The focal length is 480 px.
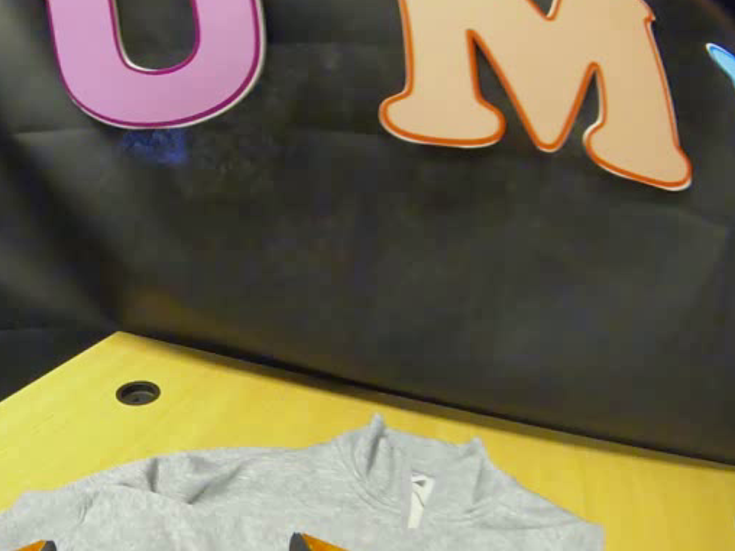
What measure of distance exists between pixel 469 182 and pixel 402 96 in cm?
11.4

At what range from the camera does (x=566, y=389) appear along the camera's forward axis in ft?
1.639

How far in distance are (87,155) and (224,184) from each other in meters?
0.180

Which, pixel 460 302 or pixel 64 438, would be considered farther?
pixel 460 302

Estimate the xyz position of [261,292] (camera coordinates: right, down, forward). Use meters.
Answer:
(-0.121, 0.022, 0.520)

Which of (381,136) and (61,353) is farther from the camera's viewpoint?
(61,353)

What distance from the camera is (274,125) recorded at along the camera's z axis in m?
0.454

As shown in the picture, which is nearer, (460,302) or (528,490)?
(528,490)

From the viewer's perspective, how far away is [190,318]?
54.7 cm

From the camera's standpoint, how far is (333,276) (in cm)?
50.6

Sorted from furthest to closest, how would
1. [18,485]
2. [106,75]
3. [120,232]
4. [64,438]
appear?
[120,232], [106,75], [64,438], [18,485]

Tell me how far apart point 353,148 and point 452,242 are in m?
0.143

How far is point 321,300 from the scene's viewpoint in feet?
1.696

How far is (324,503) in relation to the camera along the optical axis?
35.2cm

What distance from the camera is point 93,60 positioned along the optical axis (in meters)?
0.420

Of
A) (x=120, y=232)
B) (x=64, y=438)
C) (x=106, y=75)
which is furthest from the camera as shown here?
(x=120, y=232)

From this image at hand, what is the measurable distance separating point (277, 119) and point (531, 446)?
48.1cm

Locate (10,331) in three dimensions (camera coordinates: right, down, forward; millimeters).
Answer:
(-501, 78, 513)

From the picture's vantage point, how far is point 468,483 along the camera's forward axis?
40.5 cm

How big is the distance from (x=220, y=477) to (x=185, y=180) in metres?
0.356

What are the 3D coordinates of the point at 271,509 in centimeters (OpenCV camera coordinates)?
(-6.6, 21.7, 33.2)

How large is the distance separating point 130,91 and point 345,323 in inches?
14.99

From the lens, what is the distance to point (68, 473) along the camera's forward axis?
1.034ft
